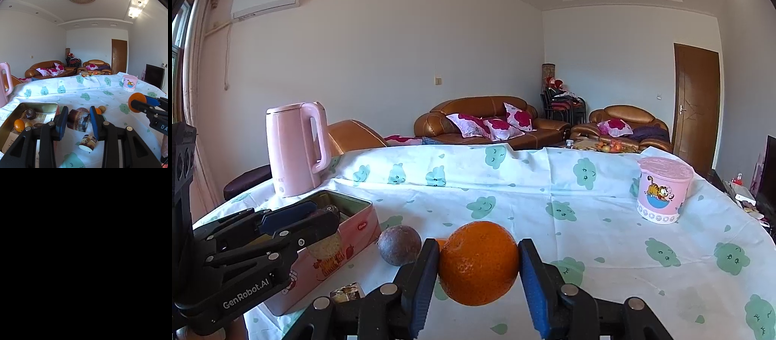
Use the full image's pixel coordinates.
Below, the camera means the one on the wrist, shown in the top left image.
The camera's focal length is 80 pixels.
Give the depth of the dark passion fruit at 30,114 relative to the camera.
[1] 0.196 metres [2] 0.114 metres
1
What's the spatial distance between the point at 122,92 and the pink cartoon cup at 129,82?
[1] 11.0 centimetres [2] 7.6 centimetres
2
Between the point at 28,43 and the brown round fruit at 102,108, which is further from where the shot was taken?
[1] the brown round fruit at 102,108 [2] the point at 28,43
2
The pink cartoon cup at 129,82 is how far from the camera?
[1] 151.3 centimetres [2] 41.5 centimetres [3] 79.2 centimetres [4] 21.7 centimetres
2
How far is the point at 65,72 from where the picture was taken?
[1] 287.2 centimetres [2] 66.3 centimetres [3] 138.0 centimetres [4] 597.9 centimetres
1
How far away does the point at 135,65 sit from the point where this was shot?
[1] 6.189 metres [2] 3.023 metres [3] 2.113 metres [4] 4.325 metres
2
